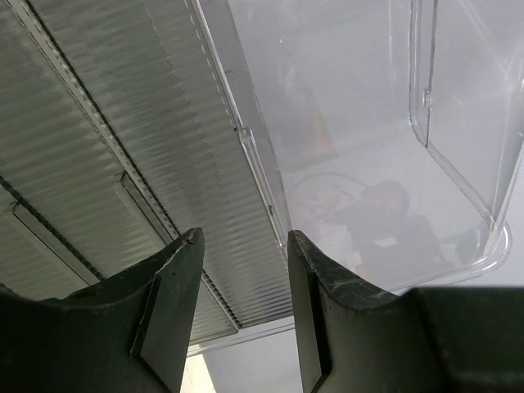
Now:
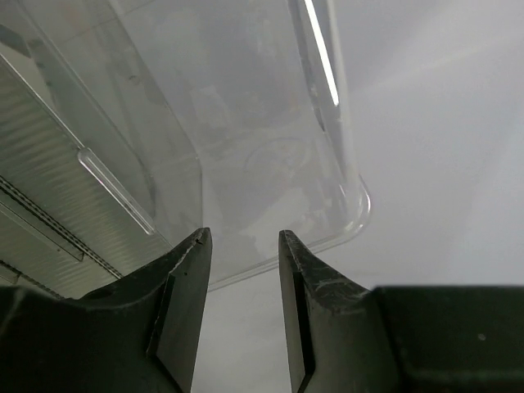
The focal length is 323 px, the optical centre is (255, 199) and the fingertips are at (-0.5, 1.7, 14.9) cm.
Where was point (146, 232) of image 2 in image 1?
[280, 246]
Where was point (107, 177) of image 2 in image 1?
[259, 170]
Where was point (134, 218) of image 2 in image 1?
[274, 226]
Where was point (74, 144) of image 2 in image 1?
[235, 123]
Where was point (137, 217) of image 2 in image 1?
[276, 226]
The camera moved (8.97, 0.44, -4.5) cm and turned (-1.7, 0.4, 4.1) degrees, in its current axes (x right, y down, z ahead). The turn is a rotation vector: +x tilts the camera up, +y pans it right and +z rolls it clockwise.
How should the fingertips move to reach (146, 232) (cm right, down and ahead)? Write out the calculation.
In image 1: (280, 246)
Lens distortion: small
With the camera's turn undone = (280, 246) rotated by (1.7, -0.4, -4.1) degrees = (281, 234)
Disparity in x = 281 - 146 = 135 px
Pixels from centre = 281 - 255 = 26 px
Depth = (focal length * move right - pixels from centre * move ahead) / disparity = (323 * 8.97 - 26 * (-4.5)) / 135 = (2897.31 - (-117)) / 135 = 3014.31 / 135 = 22.3 cm
Right of the camera = (x - centre x) * depth / focal length = (146 - 255) * 22.3 / 323 = -7.5 cm
Down from the camera = (y - centre y) * depth / focal length = (232 - 199) * 22.3 / 323 = 2.3 cm
Offset = (right, down, depth) - fingertips = (-7.5, 2.3, 22.3) - (-0.5, 1.7, 14.9) = (-7.0, 0.6, 7.4) cm
Between the fingers? no
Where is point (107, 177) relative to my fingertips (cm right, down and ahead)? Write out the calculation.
In image 1: (259, 170)
Lens distortion: small
With the camera's turn undone = (259, 170) rotated by (1.7, -0.4, -4.1) degrees = (254, 160)
Disparity in x = 254 - 107 = 147 px
Pixels from centre = 254 - 255 = -1 px
Depth = (focal length * move right - pixels from centre * move ahead) / disparity = (323 * 8.97 - (-1) * (-4.5)) / 147 = (2897.31 - 4.5) / 147 = 2892.81 / 147 = 19.7 cm
Right of the camera = (x - centre x) * depth / focal length = (107 - 255) * 19.7 / 323 = -9.0 cm
Down from the camera = (y - centre y) * depth / focal length = (177 - 199) * 19.7 / 323 = -1.3 cm
Offset = (right, down, depth) - fingertips = (-9.0, -1.3, 19.7) - (-0.5, 1.7, 14.9) = (-8.5, -3.0, 4.8) cm
Between the fingers? no
